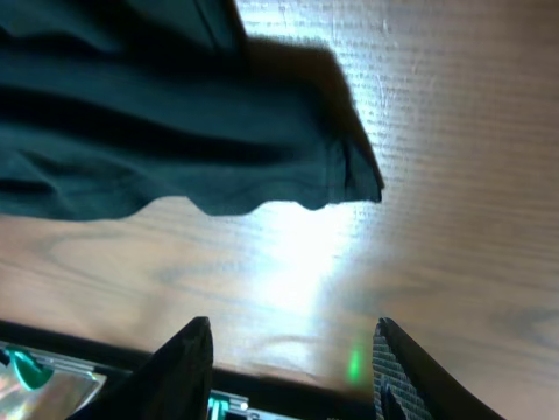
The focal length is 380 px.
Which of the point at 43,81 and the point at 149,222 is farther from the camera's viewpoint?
the point at 149,222

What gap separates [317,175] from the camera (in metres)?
0.168

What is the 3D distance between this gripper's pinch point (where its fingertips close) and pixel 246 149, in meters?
0.094

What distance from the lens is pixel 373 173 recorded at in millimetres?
166

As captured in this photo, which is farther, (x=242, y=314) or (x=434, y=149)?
(x=242, y=314)

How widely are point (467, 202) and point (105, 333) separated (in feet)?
1.176

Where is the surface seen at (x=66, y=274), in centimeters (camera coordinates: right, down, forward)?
(-17.0, 5.2, 30.8)

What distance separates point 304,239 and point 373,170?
6.3 cm

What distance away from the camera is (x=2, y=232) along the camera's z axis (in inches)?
11.14

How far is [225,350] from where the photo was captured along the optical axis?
346 millimetres

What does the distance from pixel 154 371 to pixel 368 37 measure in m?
0.118

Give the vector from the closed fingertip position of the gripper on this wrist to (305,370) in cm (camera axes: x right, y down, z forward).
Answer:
(2.0, 10.9, 24.3)

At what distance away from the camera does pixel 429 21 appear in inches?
4.69

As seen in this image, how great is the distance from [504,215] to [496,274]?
1.75 inches

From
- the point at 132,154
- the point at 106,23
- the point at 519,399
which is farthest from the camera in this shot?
the point at 519,399

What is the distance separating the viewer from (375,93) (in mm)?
141

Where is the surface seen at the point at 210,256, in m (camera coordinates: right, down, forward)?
(-0.044, 0.029, 0.243)

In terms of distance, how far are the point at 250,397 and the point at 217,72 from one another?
0.332 metres

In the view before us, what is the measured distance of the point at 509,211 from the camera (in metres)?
0.164

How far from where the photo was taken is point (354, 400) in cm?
36.4

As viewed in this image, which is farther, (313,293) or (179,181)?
(313,293)

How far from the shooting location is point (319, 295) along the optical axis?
0.809ft

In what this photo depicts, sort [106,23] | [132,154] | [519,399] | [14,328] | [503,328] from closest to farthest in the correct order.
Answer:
[106,23] → [132,154] → [503,328] → [519,399] → [14,328]

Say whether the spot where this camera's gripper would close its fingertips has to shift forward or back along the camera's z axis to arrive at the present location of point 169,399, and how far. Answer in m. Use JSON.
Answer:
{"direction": "back", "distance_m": 0.030}

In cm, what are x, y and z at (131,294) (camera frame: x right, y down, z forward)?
(-11.9, 6.8, 30.8)

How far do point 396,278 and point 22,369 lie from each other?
435mm

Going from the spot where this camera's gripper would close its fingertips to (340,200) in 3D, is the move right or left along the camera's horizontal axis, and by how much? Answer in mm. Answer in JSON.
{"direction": "right", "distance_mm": 26}
